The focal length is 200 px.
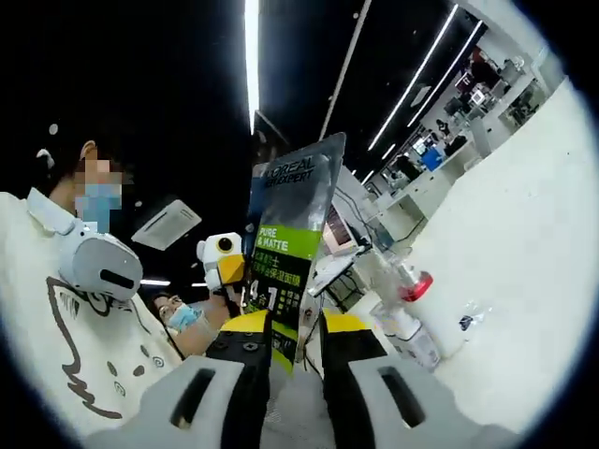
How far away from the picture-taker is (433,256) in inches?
17.92

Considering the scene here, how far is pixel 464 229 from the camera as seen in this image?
1.320 feet

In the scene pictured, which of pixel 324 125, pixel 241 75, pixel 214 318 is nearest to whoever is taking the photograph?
pixel 214 318

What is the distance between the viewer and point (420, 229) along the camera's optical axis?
301.0 cm

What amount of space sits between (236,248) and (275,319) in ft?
0.653

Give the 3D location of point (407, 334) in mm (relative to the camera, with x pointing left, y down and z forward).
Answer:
(-124, 123, 171)

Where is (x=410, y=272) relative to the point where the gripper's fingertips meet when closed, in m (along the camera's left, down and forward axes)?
(-0.112, -0.003, 0.057)

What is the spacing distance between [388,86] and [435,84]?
2031 millimetres

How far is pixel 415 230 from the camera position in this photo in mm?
3208

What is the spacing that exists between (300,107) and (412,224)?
2901 mm

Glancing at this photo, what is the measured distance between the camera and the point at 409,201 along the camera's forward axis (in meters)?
3.306

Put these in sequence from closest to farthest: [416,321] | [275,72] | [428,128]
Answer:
[416,321], [275,72], [428,128]

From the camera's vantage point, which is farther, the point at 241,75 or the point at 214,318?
the point at 241,75

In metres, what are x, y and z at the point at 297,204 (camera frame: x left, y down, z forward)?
(0.000, -0.013, 0.126)

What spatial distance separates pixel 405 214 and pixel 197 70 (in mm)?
3923

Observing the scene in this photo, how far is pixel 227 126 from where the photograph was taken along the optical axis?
2110 mm

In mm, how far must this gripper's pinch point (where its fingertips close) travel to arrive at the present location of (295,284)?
28

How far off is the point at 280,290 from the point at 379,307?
16.4cm

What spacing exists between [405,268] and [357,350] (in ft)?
0.491

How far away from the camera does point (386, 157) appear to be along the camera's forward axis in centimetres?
524.5

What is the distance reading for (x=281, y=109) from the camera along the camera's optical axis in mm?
2574

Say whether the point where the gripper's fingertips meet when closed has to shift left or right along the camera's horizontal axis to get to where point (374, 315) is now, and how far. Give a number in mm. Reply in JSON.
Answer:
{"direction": "right", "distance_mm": 86}

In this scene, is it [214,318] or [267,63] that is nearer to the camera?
[214,318]

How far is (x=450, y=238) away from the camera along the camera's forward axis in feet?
1.459

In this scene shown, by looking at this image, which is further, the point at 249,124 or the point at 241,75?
the point at 249,124

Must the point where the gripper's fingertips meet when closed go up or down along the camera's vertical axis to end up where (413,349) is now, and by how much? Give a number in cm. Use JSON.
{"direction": "down", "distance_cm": 9.0}

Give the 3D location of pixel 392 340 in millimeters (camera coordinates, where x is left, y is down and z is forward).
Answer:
(-123, 150, 201)
